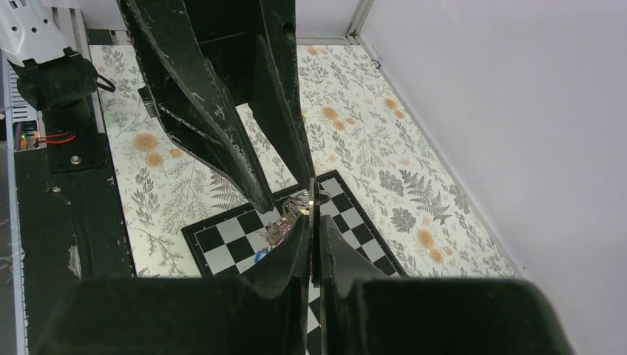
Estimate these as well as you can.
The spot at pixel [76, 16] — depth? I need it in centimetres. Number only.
66.3
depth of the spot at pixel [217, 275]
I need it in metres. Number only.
0.473
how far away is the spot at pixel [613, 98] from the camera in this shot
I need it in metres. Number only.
0.528
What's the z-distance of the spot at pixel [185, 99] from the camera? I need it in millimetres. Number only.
173
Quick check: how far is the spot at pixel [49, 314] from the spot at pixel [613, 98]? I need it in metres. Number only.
0.894
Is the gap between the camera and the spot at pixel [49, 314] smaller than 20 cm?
no
